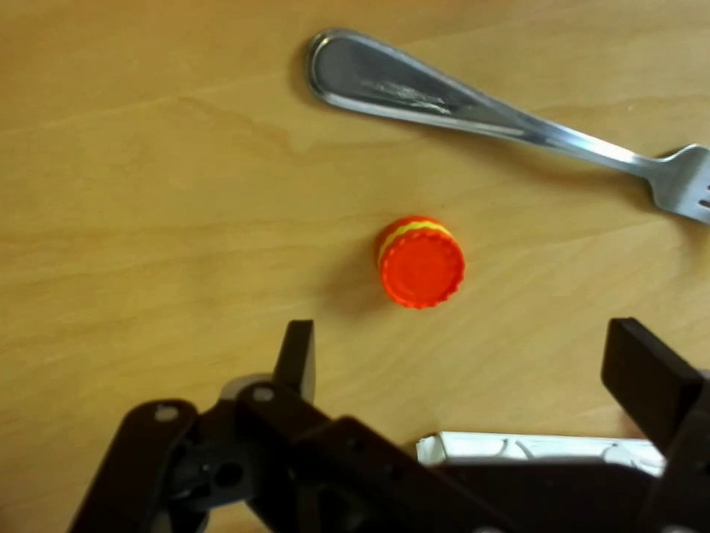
Query: How far back from the lens is the fork at (513, 126) (cm)?
Result: around 19.0 cm
Query: Give an estimate of the distance between the spot at (98, 80) and the fork at (513, 126). Measure in cm.
Result: around 13.8 cm
Query: Tell me how far into the scene the spot at (120, 473) sits, measured from the camera. Measure in cm.
Result: around 9.2 cm
Query: How far apart, point to point, are the spot at (370, 96) and the spot at (120, 473) (cm)?
Result: around 13.7 cm
